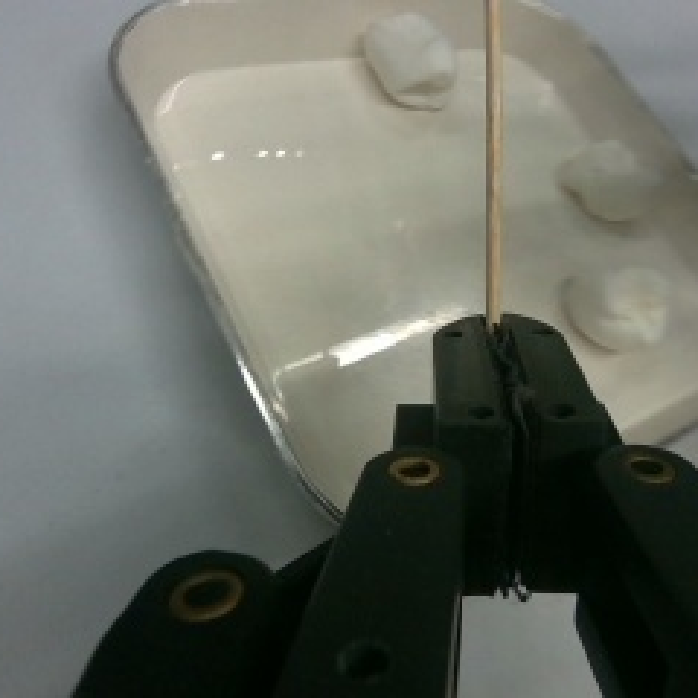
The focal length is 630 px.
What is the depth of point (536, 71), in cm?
22.0
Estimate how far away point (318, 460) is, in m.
0.131
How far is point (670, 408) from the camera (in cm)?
16.8
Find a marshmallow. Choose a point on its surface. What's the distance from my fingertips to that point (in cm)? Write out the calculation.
Where the fingertips would meet: pixel (487, 391), depth ≈ 11.4 cm
Marshmallow: pixel (408, 50), depth ≈ 19.0 cm
Forward = object depth - fingertip depth = 19.0 - 11.4 = 7.6 cm
Right of the fingertips ≈ -1.7 cm
Down from the fingertips ≈ -9.8 cm
Straight-line distance = √(forward² + right² + down²) = √(7.6² + (-1.7)² + (-9.8)²) = 12.5 cm
